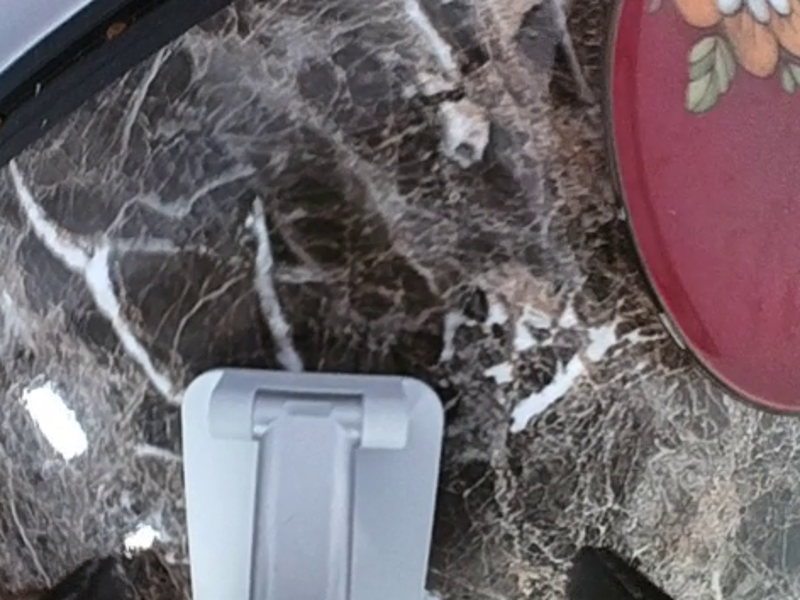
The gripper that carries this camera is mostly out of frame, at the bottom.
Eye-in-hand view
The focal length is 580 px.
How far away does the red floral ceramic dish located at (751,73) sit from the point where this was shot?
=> 5.1 inches.
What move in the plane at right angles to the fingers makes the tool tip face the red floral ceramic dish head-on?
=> Right: 4.6 inches / up: 3.5 inches.
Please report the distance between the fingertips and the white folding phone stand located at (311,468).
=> 1.2 inches.
